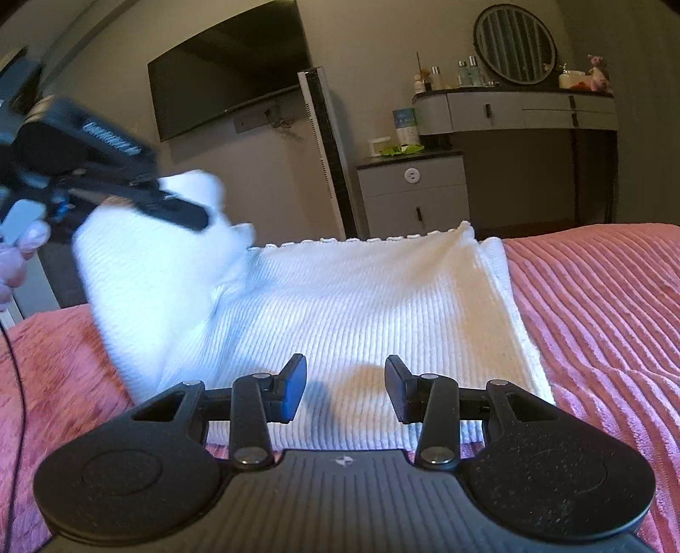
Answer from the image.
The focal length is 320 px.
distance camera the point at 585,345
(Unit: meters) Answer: 0.151
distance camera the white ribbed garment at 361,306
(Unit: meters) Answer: 0.220
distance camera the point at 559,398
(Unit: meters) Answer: 0.127
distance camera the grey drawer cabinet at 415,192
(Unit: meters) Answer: 1.104
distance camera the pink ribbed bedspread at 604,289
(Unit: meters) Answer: 0.187
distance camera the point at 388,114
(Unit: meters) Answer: 1.300
